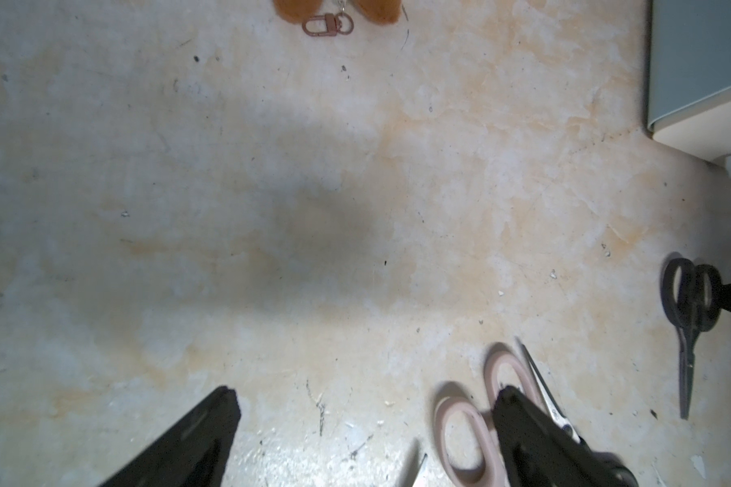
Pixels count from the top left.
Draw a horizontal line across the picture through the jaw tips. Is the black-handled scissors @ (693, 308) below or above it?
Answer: above
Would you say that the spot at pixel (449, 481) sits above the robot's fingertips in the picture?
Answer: no
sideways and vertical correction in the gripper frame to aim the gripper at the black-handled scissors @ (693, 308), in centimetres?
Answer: right 25.9 cm, then down 5.5 cm
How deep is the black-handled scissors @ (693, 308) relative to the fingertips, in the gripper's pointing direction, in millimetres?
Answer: ~112 mm
